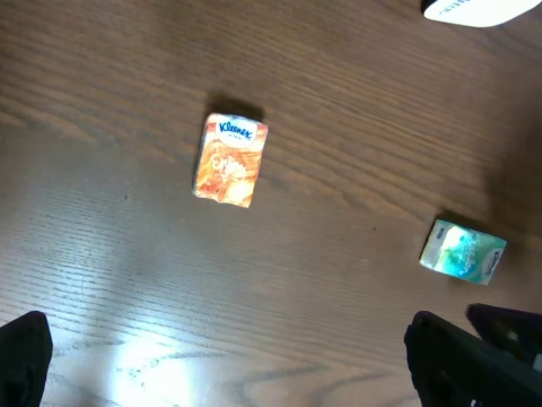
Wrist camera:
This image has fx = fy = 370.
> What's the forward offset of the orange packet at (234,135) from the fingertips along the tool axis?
23.4 cm.
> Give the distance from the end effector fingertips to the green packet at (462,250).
38.0 cm.
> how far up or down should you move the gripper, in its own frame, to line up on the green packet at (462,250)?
Down by 13.9 cm.
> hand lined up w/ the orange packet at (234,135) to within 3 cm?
Yes.
